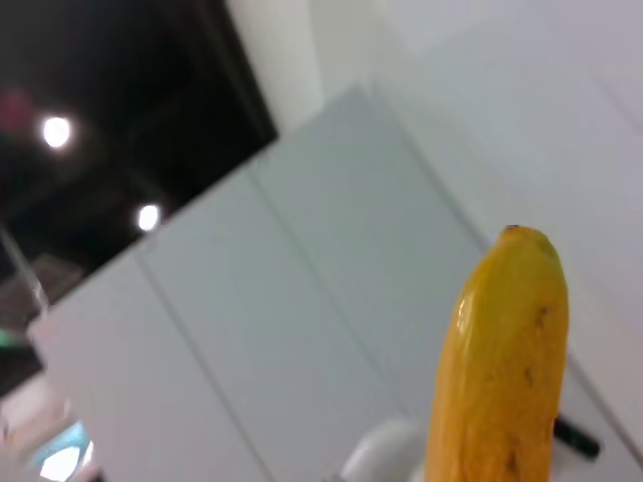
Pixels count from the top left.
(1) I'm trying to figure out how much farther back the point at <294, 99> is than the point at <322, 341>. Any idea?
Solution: 1.21 m
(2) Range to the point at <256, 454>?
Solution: 1.54 m
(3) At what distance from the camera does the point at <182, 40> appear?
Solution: 4.45 m
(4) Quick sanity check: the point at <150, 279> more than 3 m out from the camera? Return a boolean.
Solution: False
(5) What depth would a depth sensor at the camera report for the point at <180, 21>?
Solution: 4.24 m
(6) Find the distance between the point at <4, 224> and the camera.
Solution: 5.26 m
